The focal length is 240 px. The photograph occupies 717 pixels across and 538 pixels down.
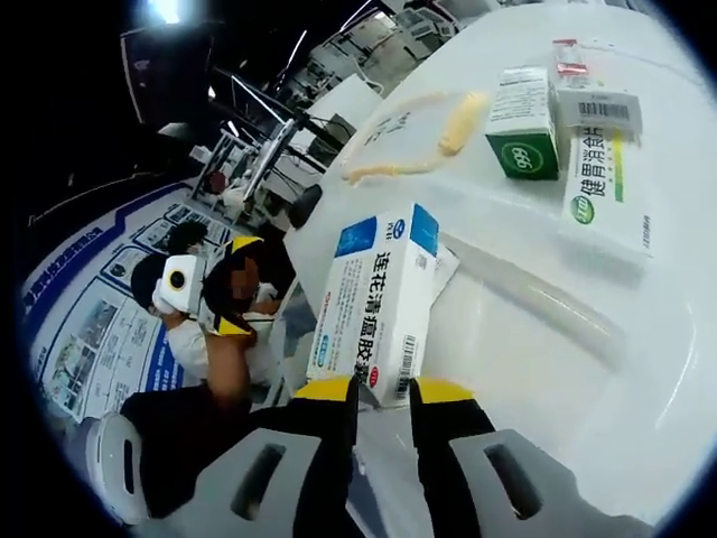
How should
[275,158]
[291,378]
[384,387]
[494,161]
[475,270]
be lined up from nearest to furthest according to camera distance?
[384,387], [475,270], [494,161], [291,378], [275,158]

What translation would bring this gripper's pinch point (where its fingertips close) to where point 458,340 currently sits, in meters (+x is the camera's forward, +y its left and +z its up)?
(0.027, -0.041, 0.009)

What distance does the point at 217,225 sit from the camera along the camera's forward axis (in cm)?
299.2

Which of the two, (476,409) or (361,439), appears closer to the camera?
(476,409)

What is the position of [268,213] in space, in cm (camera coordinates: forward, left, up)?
(200.0, 108.5, 56.2)

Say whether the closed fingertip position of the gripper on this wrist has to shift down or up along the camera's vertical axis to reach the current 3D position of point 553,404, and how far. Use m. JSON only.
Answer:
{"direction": "down", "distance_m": 0.019}

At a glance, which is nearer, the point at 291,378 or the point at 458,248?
the point at 458,248

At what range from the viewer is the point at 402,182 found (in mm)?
271

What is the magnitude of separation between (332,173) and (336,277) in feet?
1.22

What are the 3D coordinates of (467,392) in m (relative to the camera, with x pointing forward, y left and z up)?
(0.087, -0.036, -0.051)

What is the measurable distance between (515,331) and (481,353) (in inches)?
1.07

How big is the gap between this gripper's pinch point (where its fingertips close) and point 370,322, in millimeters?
34

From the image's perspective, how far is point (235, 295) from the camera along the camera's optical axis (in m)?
0.29

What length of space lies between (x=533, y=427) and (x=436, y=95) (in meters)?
0.41

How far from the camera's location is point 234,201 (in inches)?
70.24

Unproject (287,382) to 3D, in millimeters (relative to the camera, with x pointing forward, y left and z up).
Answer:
(441, 206, -235)

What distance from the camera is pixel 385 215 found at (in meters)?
0.16

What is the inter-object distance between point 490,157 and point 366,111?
1.89m

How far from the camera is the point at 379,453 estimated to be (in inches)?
6.12

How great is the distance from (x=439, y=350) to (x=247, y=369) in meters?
0.39

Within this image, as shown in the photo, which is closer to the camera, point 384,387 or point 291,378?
point 384,387

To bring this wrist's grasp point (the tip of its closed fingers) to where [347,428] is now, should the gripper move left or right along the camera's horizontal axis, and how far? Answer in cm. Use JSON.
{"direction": "left", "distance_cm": 2.4}

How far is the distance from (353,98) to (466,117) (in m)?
1.79

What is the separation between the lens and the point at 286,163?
4.758 ft

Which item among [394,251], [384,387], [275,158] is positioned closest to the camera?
[384,387]

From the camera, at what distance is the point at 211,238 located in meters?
2.65

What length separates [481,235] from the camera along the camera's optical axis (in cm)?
17.2
